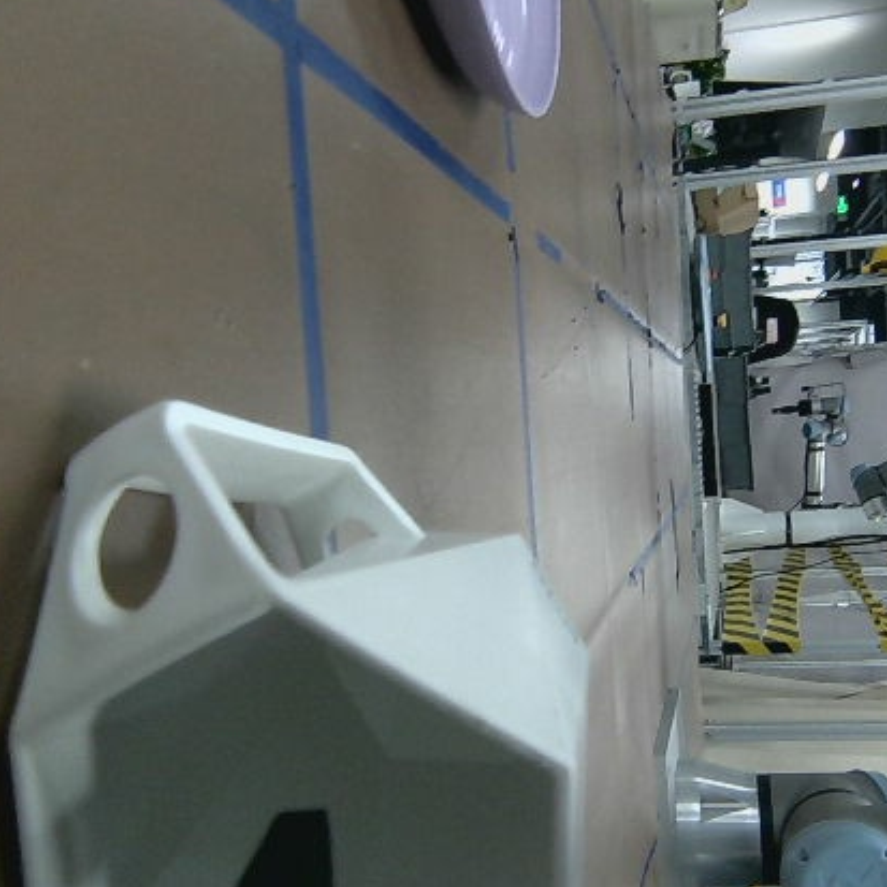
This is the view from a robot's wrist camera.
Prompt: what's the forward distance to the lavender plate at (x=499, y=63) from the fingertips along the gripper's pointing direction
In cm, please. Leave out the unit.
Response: 19.9

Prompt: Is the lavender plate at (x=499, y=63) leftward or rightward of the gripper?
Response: left

